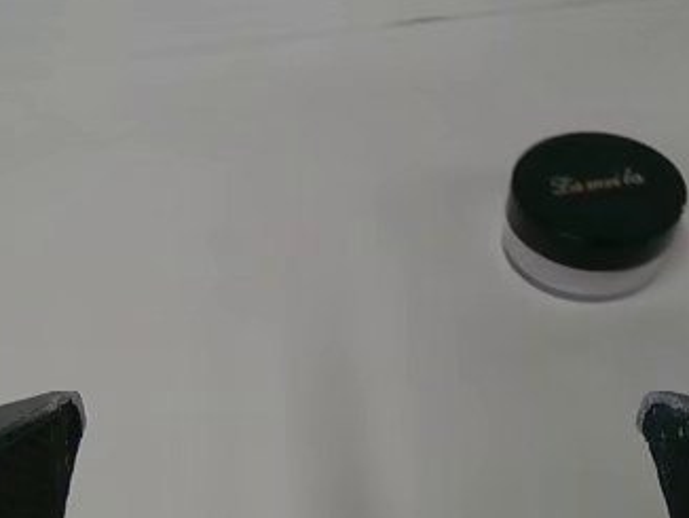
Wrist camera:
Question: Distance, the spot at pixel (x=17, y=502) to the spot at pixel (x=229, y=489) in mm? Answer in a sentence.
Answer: Between the spot at pixel (x=17, y=502) and the spot at pixel (x=229, y=489), the distance is 147 millimetres.

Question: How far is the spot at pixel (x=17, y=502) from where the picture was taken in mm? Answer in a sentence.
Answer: From the viewpoint of this photo, the spot at pixel (x=17, y=502) is 75 millimetres away.

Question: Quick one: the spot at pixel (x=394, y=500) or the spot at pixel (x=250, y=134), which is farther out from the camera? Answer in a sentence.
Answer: In this photo, of the spot at pixel (x=250, y=134) and the spot at pixel (x=394, y=500), the more distant one is the spot at pixel (x=250, y=134).

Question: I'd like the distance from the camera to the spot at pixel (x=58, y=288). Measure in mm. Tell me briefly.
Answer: The spot at pixel (x=58, y=288) sits 279 millimetres from the camera.

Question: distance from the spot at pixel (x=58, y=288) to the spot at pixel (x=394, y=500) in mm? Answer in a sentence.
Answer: Between the spot at pixel (x=58, y=288) and the spot at pixel (x=394, y=500), the distance is 139 millimetres.

